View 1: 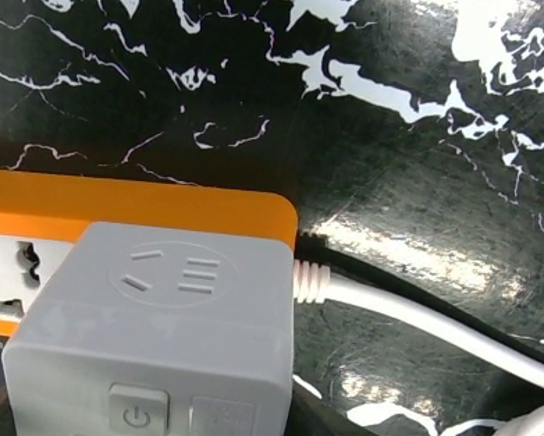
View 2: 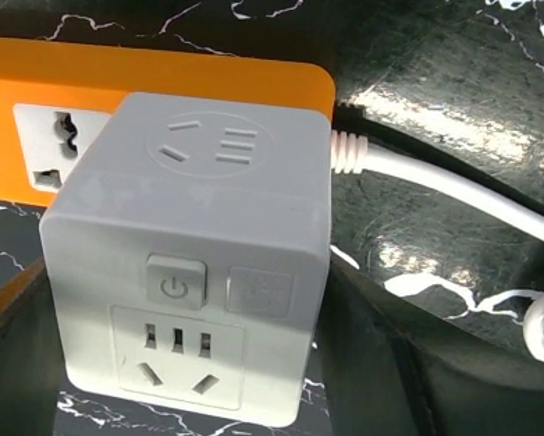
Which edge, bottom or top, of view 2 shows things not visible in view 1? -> bottom
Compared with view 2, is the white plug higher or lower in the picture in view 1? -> lower
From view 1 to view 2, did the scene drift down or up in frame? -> up
